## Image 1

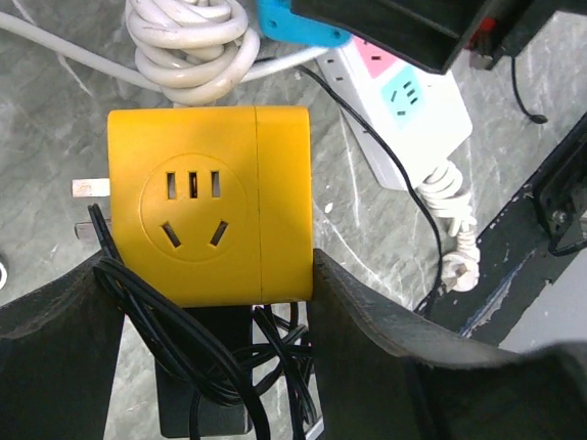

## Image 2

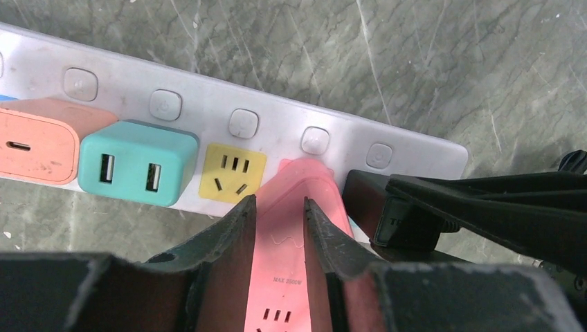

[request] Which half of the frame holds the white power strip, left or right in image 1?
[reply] Right
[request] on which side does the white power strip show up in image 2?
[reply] Left
